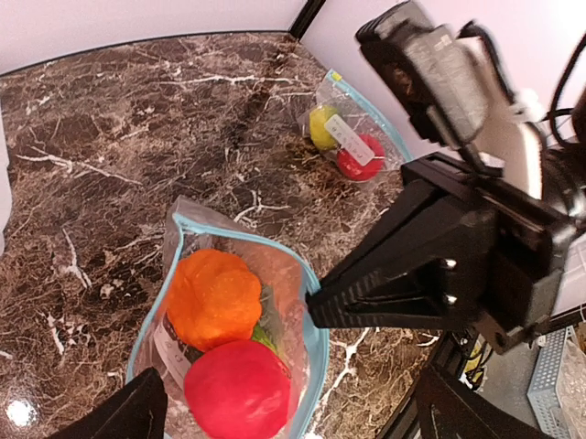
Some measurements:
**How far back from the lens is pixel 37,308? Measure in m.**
Around 0.229 m.

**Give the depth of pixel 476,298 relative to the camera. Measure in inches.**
It's 4.8 in away.

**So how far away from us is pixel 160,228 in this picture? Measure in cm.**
Around 33.0 cm.

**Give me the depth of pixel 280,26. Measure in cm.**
The camera is 70.1 cm from pixel 280,26.

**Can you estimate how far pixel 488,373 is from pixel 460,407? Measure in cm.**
Estimated: 57.7 cm.

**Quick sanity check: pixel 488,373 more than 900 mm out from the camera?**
no

